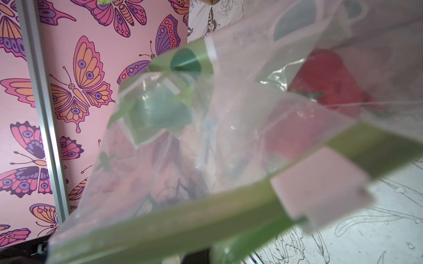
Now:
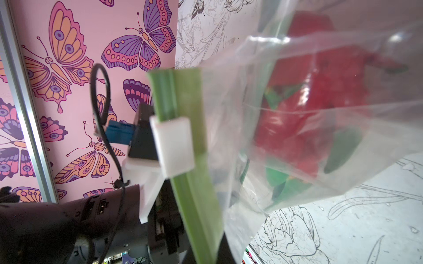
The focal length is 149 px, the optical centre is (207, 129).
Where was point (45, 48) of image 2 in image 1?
[69, 76]
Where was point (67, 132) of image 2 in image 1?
[83, 150]
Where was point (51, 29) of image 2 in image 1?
[75, 59]
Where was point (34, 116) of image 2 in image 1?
[55, 136]
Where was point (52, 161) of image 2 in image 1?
[68, 178]
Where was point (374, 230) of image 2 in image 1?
[377, 246]
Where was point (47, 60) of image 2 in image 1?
[70, 86]
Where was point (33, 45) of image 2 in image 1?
[59, 73]
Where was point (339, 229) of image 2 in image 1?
[346, 245]
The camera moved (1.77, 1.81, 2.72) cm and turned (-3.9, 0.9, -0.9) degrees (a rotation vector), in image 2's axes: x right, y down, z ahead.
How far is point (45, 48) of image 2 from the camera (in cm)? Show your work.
Same point in image 1: (69, 76)
Lens distortion: small, but non-square pixels can throw off triangulation
Depth by eye ≈ 39.5 cm
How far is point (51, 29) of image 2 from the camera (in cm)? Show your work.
Same point in image 1: (75, 59)
Lens distortion: small, but non-square pixels can throw off triangulation
Depth by eye ≈ 38.8 cm
